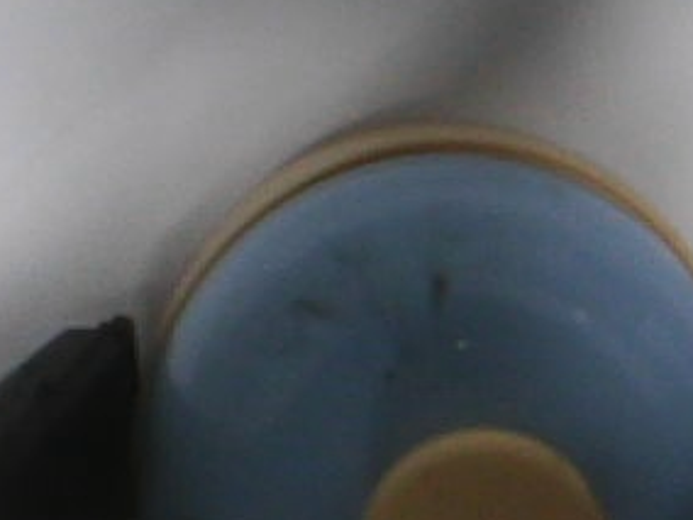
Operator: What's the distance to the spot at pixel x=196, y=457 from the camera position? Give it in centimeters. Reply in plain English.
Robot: It's 10.2cm away.
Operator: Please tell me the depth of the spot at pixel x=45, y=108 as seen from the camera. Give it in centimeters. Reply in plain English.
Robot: It's about 13.0cm away.
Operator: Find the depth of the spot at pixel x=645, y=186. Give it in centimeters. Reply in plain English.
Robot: Looks like 13.4cm.
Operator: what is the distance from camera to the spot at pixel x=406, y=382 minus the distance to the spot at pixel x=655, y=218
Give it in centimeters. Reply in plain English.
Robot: I'd say -3.6cm.
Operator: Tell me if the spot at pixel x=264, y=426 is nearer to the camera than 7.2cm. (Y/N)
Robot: N.
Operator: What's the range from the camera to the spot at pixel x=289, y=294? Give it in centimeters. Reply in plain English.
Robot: Looks like 10.1cm.
